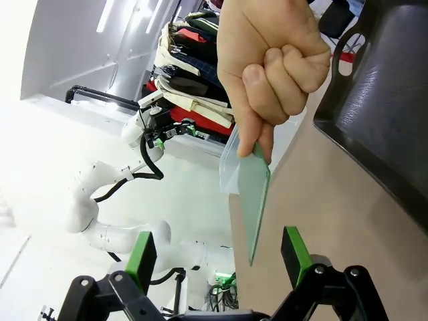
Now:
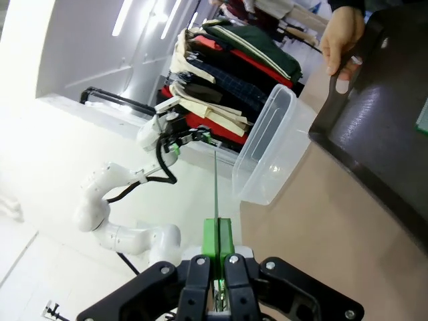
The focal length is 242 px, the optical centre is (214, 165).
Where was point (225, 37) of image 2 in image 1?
[208, 29]
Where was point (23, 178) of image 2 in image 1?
[12, 181]
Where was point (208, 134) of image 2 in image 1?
[192, 127]
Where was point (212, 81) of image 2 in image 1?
[197, 73]
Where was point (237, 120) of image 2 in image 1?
[223, 112]
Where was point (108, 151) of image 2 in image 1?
[95, 149]
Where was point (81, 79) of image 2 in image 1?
[67, 78]
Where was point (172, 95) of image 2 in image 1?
[157, 89]
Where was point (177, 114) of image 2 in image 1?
[160, 108]
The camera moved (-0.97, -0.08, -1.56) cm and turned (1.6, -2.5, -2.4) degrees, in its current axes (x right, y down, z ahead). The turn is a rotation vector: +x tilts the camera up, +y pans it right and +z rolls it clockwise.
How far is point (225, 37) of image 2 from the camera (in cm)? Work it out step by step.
Same point in image 1: (208, 29)
Lens distortion: too large to triangulate
Estimated depth ≈ 146.8 cm
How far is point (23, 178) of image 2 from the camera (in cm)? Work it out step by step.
Same point in image 1: (12, 181)
Lens distortion: too large to triangulate
Estimated depth ≈ 212.7 cm
